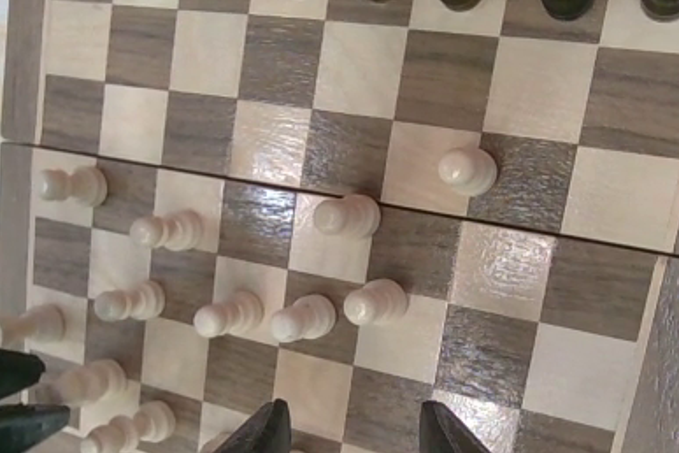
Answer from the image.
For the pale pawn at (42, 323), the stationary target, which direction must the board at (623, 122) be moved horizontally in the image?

left

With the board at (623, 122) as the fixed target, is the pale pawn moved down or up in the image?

up

